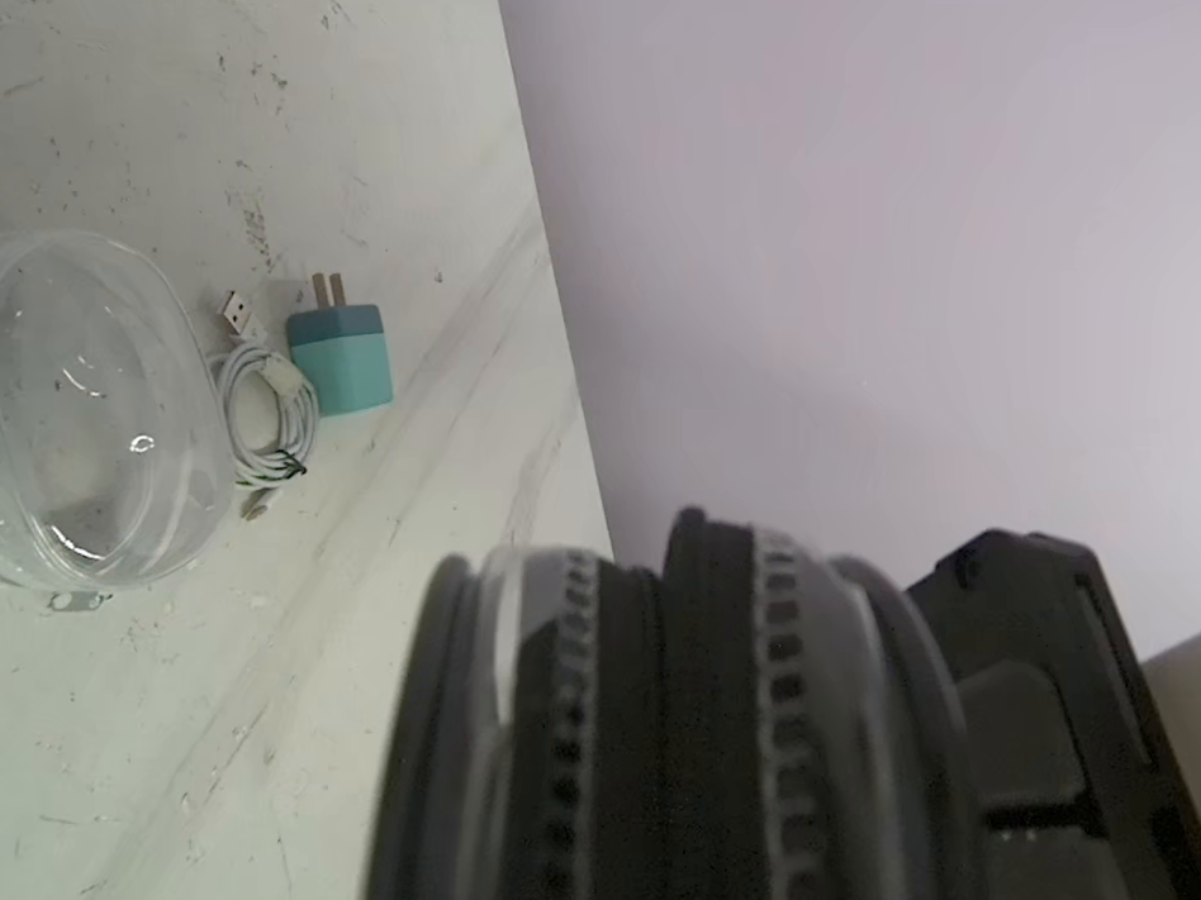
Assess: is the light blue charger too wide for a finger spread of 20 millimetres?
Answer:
Yes.
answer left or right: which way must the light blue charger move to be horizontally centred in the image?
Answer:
right
